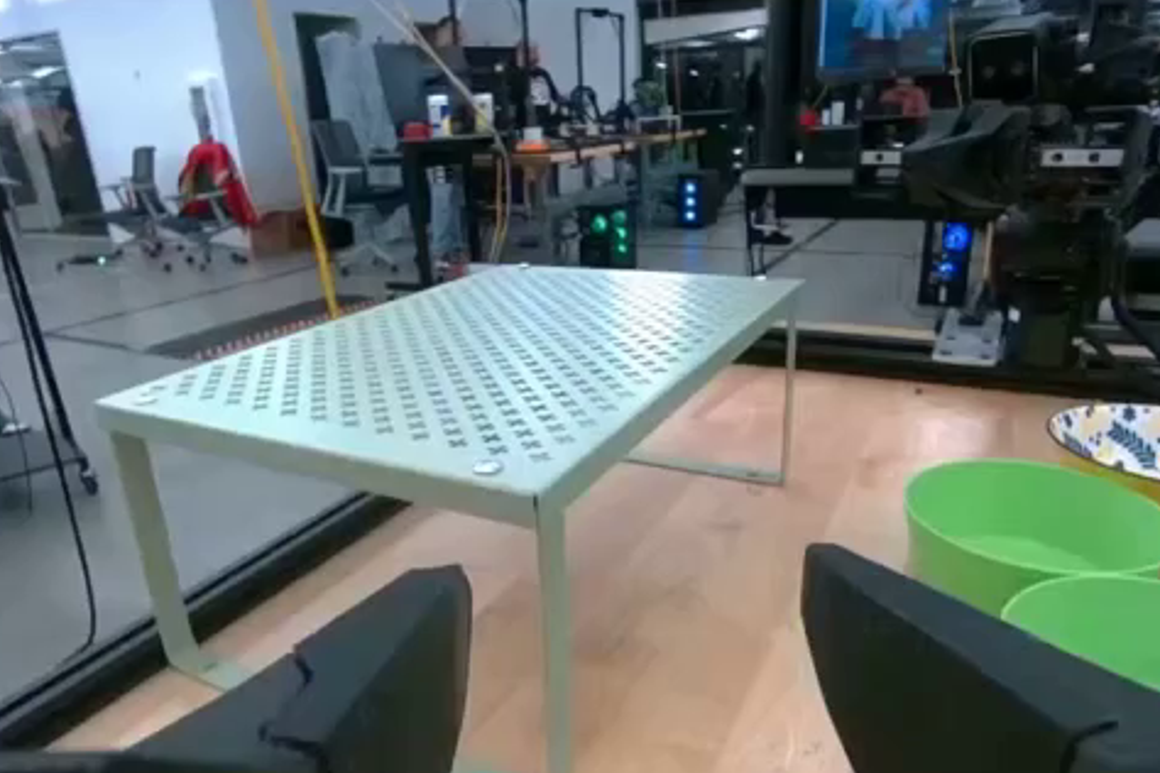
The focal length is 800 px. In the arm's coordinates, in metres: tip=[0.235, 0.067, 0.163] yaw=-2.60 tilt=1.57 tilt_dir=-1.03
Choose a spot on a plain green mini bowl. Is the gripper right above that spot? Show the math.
Plain green mini bowl: at (1021, 524)
Where the gripper would land: below the picture
Gap right in the picture ≈ 0.242 m
Gap up in the picture ≈ 0.297 m
Picture right, in the arm's axes = (cos(yaw), sin(yaw)) = (cos(-2.60), sin(-2.60)) = (-0.857, -0.516)
Picture up, in the arm's axes = (-sin(yaw), cos(yaw)) = (0.516, -0.857)
Move = gap right × picture right + gap up × picture up = 0.242 × (-0.857, -0.516) + 0.297 × (0.516, -0.857) = (-0.054, -0.379) m
Goal = tip + move = (0.235, 0.067) + (-0.054, -0.379) = (0.181, -0.312) m
Distance to move = √((-0.054)² + (-0.379)²) = 0.383 m
Lined up (within 0.02 m)? 0.383 ≥ 0.02, so no
